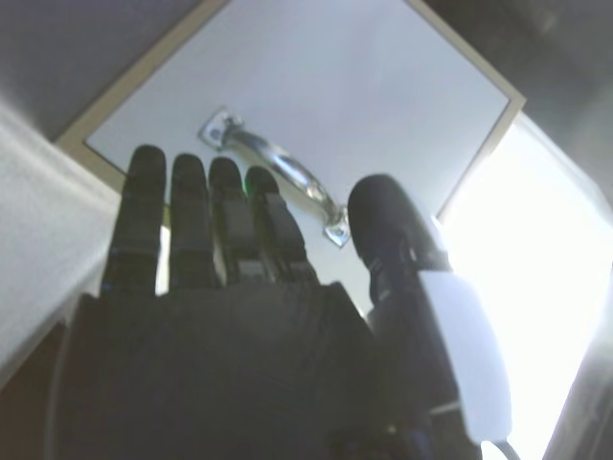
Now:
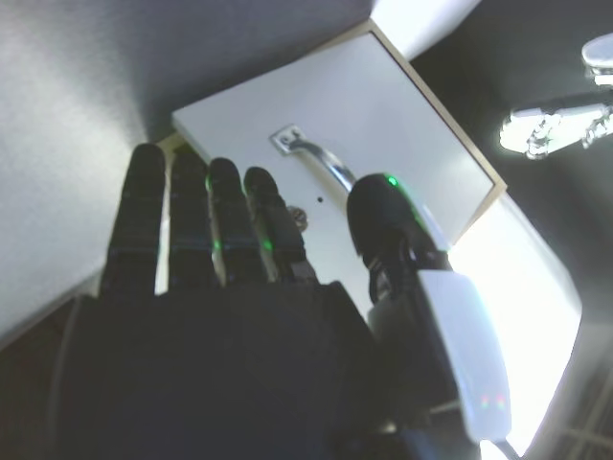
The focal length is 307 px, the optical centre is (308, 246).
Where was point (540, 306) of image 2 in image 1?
[571, 230]
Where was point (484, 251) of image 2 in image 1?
[501, 181]
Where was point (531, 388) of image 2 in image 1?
[570, 320]
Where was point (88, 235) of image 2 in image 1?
[31, 264]
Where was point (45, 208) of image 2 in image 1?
out of view
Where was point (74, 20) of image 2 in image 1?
out of view
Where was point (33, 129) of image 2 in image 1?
out of view
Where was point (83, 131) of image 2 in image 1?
out of view
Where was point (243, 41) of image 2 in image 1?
out of view
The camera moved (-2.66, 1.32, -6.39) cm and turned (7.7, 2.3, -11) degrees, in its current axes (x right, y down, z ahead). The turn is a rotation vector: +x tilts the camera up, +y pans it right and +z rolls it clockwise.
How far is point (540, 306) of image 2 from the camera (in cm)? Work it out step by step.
In image 1: (571, 230)
Lens distortion: too large to triangulate
Depth ~ 68.7 cm
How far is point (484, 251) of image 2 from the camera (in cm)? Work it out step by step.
In image 1: (501, 181)
Lens distortion: small
With the camera's turn undone = (501, 181) rotated by (-7.7, -2.3, 11) degrees = (487, 259)
Parallax in y = 259 - 251 = 8 px, too small to triangulate
Depth ~ 67.0 cm
